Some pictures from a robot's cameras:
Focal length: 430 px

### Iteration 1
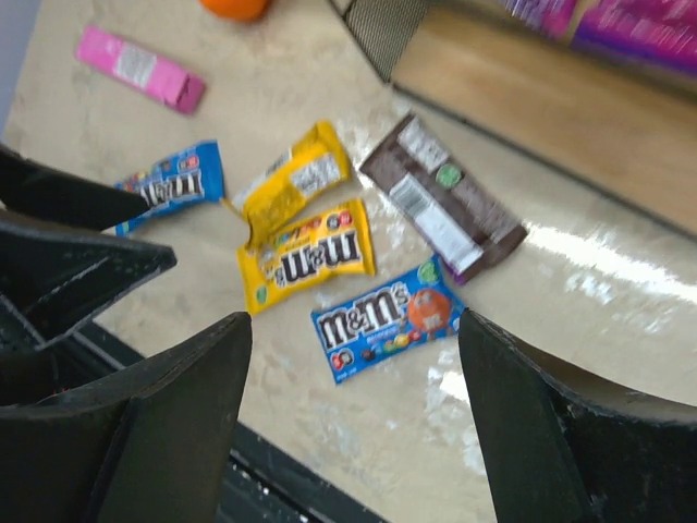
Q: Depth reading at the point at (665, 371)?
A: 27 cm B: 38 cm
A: A
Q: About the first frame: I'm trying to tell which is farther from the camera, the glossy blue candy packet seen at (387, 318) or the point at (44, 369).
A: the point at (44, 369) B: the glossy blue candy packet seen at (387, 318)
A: A
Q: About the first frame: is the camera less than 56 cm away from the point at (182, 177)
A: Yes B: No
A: A

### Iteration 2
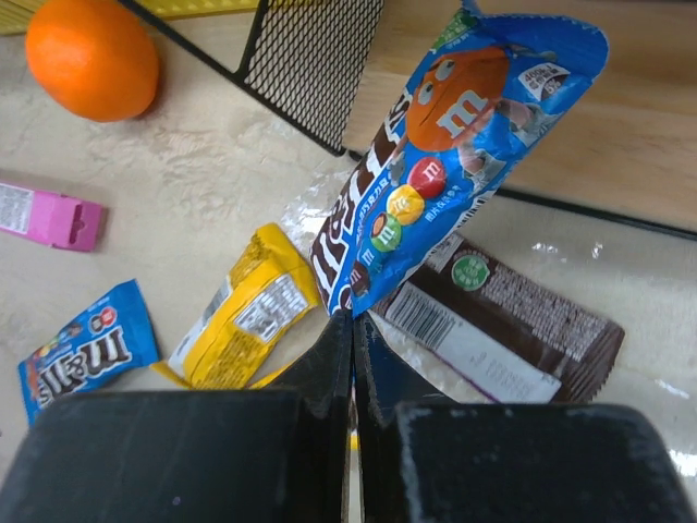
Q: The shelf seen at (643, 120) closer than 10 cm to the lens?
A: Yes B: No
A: B
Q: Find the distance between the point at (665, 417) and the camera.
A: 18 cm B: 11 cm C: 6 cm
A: A
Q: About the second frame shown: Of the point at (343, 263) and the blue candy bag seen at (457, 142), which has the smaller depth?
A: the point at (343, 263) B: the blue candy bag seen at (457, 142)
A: B

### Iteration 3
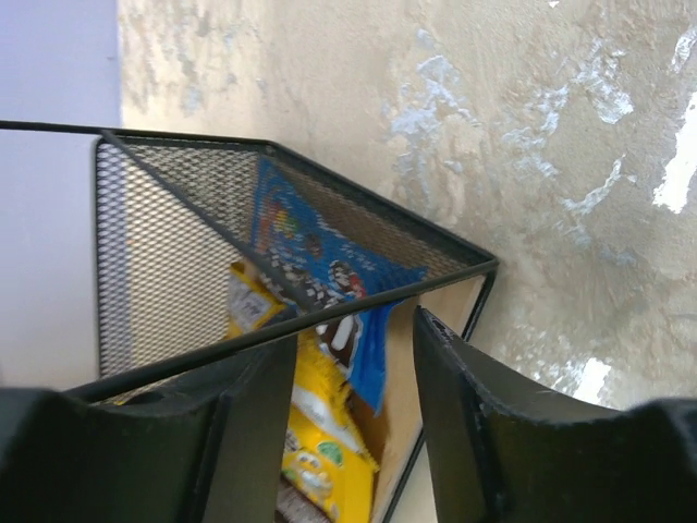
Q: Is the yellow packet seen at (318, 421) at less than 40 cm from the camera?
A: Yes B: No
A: A
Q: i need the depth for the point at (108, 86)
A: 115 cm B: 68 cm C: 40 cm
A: C
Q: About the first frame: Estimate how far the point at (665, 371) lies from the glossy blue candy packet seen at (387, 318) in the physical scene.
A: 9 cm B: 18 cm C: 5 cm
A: B
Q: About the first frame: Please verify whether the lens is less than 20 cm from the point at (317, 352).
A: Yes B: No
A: B
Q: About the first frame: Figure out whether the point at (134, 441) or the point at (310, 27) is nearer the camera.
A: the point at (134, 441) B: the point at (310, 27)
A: A
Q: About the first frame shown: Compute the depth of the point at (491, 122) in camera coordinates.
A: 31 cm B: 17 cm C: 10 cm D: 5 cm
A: A
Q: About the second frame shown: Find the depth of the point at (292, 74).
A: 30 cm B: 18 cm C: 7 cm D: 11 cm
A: B
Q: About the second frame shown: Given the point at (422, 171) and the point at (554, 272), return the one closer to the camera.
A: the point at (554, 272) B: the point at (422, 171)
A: B
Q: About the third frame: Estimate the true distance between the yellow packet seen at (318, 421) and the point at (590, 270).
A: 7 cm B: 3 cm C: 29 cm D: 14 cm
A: D
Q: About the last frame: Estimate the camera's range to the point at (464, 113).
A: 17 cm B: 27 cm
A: A
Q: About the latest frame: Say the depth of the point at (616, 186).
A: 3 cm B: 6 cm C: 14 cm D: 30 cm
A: C
